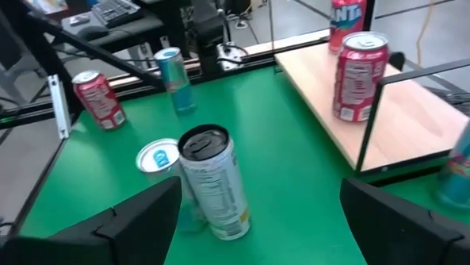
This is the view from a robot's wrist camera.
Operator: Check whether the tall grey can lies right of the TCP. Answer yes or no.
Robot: no
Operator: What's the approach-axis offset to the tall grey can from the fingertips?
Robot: around 13.3 cm
